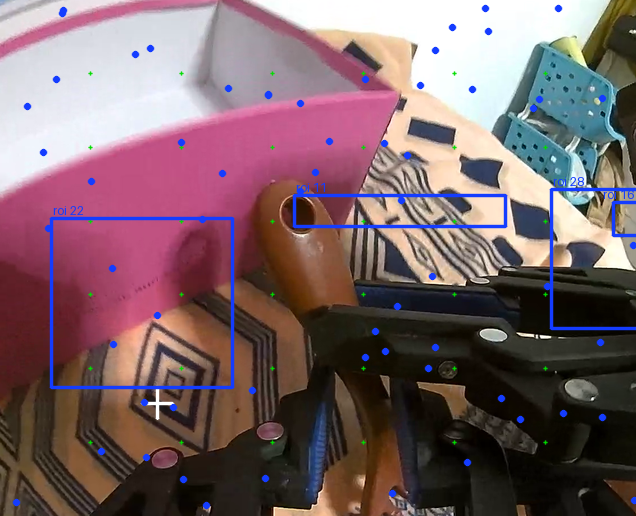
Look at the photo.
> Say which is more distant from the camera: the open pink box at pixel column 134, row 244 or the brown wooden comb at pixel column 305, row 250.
The open pink box
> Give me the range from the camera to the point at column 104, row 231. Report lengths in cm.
11.1 centimetres
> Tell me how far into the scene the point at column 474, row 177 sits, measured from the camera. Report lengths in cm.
32.1 centimetres
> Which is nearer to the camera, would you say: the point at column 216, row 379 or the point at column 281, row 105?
The point at column 281, row 105
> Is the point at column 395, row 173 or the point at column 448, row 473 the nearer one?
The point at column 448, row 473
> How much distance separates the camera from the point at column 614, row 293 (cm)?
8.9 centimetres
